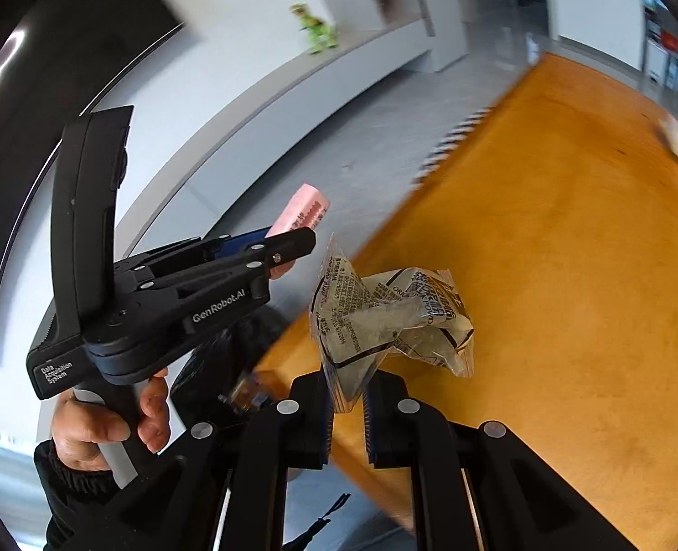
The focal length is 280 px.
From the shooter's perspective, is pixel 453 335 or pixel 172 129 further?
pixel 172 129

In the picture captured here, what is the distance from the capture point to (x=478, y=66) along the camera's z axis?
0.974m

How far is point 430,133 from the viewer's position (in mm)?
827

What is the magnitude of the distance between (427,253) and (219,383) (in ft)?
1.957

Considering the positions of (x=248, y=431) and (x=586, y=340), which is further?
(x=586, y=340)

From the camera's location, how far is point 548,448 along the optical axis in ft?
0.395

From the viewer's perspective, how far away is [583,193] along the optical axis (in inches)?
6.79

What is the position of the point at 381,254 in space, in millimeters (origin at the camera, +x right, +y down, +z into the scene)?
(34, -17, 222)

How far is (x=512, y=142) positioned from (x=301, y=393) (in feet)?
0.941

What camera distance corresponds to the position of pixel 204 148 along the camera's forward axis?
0.667 meters

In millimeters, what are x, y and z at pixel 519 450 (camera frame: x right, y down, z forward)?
(47, 46, 52)

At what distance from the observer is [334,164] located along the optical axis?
907mm

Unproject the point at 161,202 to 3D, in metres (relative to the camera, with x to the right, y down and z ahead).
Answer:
(-0.484, -0.203, 0.636)

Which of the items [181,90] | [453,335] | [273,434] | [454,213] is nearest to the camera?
[273,434]

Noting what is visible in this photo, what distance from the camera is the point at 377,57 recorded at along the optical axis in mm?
810

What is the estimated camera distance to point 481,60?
997 mm

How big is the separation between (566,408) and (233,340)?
2.077ft

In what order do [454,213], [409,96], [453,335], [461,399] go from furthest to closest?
[409,96] > [454,213] > [461,399] > [453,335]

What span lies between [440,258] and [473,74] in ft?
4.316

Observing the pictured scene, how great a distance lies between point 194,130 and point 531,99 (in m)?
0.958

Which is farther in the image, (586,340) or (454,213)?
(454,213)

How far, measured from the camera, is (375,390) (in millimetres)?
87

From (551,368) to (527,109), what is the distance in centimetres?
28.5
